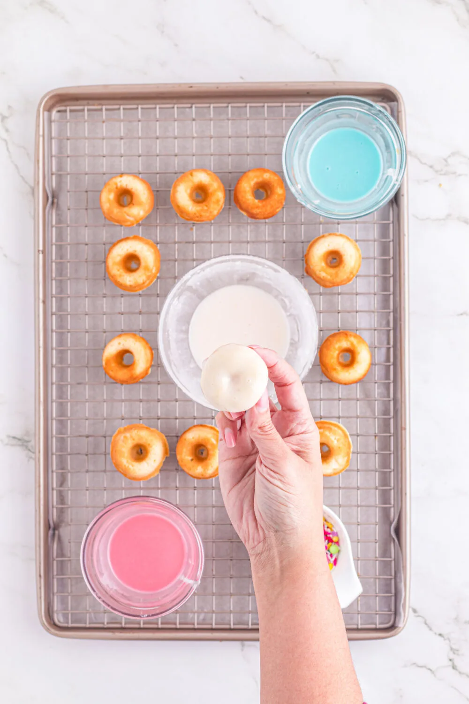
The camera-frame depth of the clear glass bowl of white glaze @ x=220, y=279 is 0.650 m.
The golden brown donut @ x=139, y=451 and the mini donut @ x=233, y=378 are 0.162 m apart.
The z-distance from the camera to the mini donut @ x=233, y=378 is 0.528 m.
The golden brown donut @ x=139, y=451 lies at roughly 0.656 m from the camera.
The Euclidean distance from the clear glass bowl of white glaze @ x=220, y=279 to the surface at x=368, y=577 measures 0.269 m.
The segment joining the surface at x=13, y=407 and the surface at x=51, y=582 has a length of 0.148 m.
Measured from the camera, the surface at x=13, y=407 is 0.677 m away.
